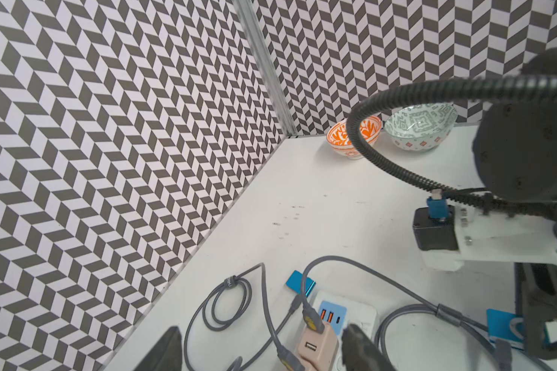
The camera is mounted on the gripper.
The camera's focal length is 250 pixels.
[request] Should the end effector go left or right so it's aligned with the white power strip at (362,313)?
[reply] right
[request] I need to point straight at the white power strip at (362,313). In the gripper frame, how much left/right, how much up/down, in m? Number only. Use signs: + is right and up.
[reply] (0.137, -0.178)
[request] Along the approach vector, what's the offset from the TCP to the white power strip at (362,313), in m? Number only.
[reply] 0.150
